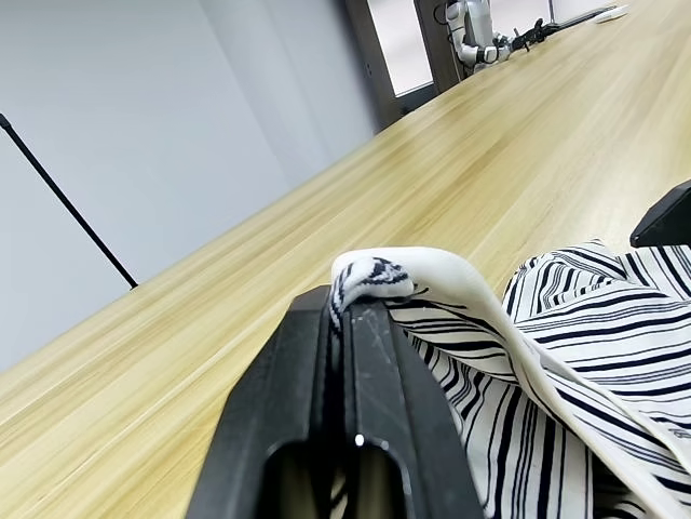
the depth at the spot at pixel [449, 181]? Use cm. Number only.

57.3

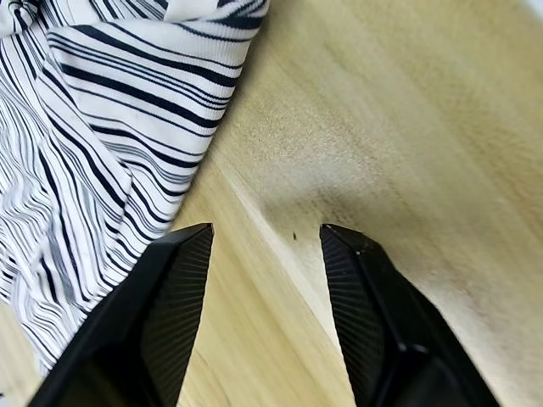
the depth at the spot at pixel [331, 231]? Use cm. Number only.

9.6

